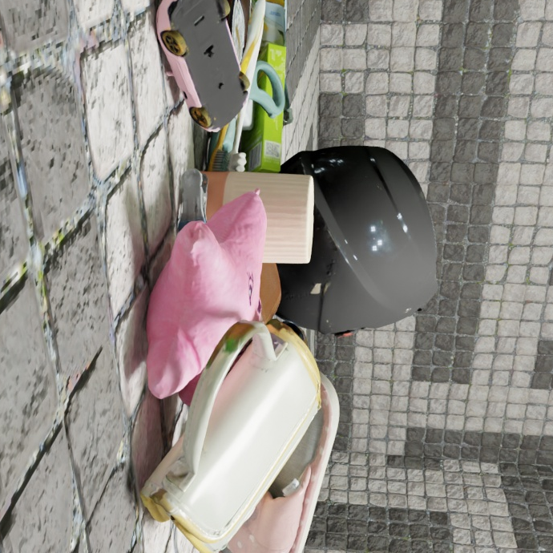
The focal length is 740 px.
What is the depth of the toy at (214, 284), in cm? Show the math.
Edges: (257, 192), (157, 397)
True size parallel to the image plane ≈ 17.0 cm
Size in pixels = √((257 − 157)² + (397 − 192)²) = 228 px
Distance = focal length × true size ÷ size in pixels = 740 × 17.0 ÷ 228 = 55.2 cm
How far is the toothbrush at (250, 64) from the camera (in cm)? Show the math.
Edges: (262, 21), (239, 171)
True size parallel to the image plane ≈ 14.8 cm
Size in pixels = √((262 − 239)² + (171 − 21)²) = 152 px
Distance = focal length × true size ÷ size in pixels = 740 × 14.8 ÷ 152 = 72.1 cm
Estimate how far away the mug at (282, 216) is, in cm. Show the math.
Edges: (207, 217), (313, 217)
True size parallel to the image plane ≈ 9.7 cm
Size in pixels = 313 − 207 = 106 px
Distance = focal length × true size ÷ size in pixels = 740 × 9.7 ÷ 106 = 67.7 cm
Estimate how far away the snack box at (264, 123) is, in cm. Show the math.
Edges: (276, 43), (258, 172)
True size parallel to the image plane ≈ 15.6 cm
Size in pixels = √((276 − 258)² + (172 − 43)²) = 130 px
Distance = focal length × true size ÷ size in pixels = 740 × 15.6 ÷ 130 = 88.8 cm
